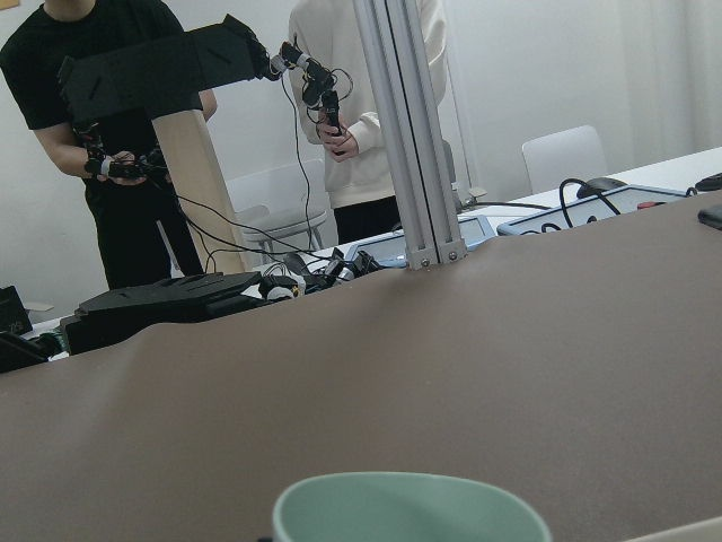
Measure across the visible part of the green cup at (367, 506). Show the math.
True span ≈ 9.0 cm
Edges: (274, 506), (529, 506)
Apparent span = 529 − 274 = 255 px
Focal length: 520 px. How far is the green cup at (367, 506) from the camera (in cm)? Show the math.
Distance from the camera = focal length × true span / apparent span = 520 × 9.0 / 255 = 18.4 cm
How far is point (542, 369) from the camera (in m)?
0.35
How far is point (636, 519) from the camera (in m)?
0.22
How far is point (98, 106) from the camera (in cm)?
112.3
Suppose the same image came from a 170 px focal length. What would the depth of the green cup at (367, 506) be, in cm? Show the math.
Distance from the camera = focal length × true span / apparent span = 170 × 9.0 / 255 = 6.0 cm
